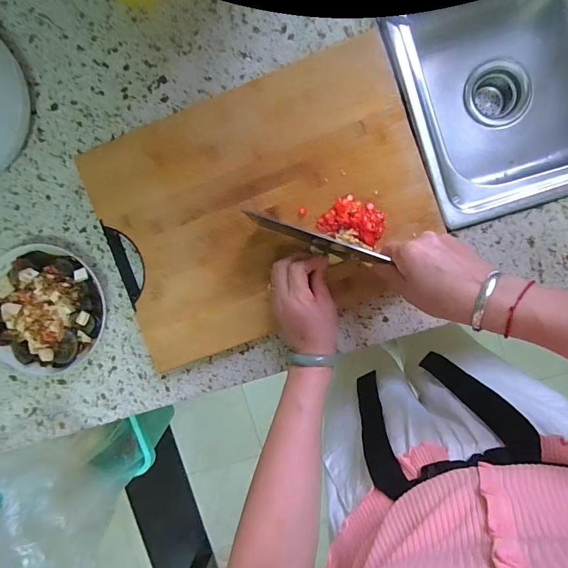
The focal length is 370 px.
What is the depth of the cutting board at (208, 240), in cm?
44.5
